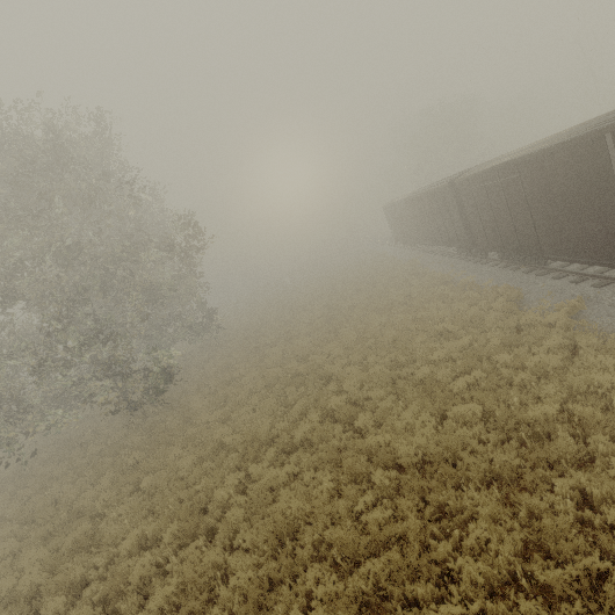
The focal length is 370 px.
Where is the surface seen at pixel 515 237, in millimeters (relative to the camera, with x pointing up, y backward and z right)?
(2790, -14061, 8264)

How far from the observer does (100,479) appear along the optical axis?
48.0 feet

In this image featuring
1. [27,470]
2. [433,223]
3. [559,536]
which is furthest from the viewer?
[433,223]

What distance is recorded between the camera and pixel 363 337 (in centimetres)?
1678

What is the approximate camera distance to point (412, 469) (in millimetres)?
8117

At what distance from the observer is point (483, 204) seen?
51.1ft

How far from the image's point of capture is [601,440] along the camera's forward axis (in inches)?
258

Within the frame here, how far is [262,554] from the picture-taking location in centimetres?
781

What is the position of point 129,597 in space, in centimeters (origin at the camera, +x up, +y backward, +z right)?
(-584, -799, -356)

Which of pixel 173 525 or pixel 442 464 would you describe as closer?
pixel 442 464

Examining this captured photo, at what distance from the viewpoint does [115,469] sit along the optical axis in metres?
14.3

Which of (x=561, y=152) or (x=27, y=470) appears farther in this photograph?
(x=27, y=470)

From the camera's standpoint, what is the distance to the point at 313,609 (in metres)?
6.43

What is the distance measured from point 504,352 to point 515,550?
19.8 ft

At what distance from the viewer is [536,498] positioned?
596 cm

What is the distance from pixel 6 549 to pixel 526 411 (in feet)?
50.3

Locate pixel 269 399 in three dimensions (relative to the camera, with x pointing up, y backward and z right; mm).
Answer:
(-3408, -14086, -1351)

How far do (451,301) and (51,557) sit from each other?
54.5 ft

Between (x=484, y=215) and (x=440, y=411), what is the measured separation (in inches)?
406

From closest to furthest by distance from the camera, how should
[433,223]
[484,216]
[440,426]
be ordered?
[440,426], [484,216], [433,223]

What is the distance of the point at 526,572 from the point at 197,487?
8379 mm
